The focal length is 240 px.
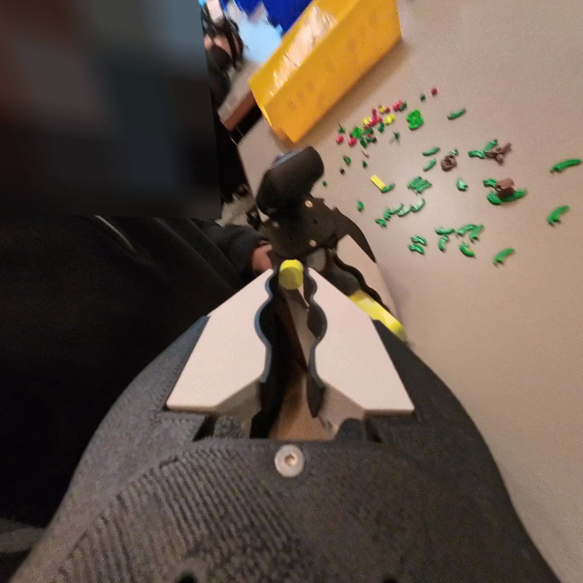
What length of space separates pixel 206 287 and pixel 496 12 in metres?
0.555

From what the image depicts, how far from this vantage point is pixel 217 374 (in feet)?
0.237

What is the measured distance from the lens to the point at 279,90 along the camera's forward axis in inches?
18.17

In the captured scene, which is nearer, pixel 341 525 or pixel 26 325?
pixel 341 525

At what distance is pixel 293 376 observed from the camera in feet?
1.155

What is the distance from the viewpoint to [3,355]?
18.7 centimetres

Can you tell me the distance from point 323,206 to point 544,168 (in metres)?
0.208

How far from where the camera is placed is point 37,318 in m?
0.204

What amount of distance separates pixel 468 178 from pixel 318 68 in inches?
14.68

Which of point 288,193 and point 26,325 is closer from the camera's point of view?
point 288,193

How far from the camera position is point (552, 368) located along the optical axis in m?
0.177

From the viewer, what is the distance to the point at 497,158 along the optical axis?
0.849 ft

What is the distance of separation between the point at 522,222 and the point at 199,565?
31.2 centimetres

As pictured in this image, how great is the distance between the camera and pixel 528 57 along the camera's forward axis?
28.6 centimetres

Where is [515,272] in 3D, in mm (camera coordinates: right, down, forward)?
(195, -17, 213)

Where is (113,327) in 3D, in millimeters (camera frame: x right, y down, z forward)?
(-176, 35, 242)

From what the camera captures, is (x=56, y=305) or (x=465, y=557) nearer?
(x=465, y=557)

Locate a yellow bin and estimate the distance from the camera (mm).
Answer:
(325, 63), 451 mm
